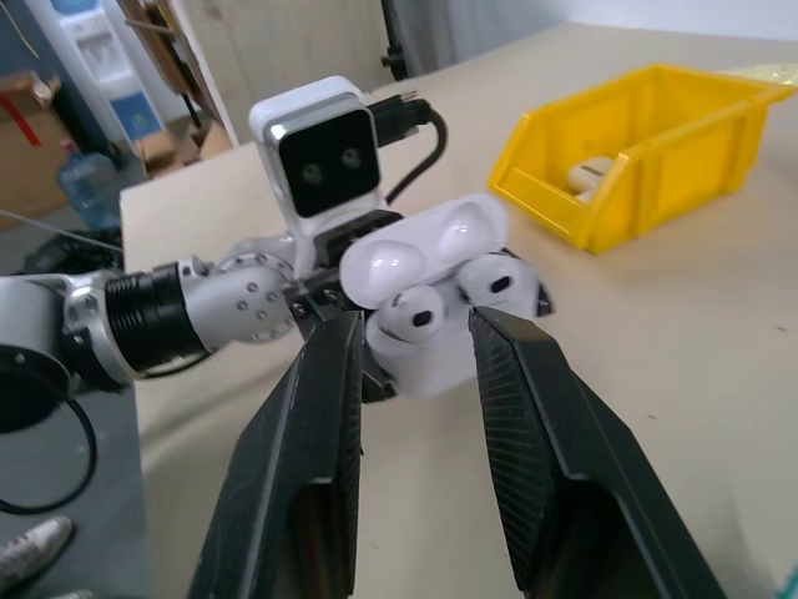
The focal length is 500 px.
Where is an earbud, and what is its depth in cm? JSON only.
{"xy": [412, 318], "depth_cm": 15.1}
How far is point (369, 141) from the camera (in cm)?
20.7
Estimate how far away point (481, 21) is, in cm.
110.2
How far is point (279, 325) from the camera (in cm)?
28.3
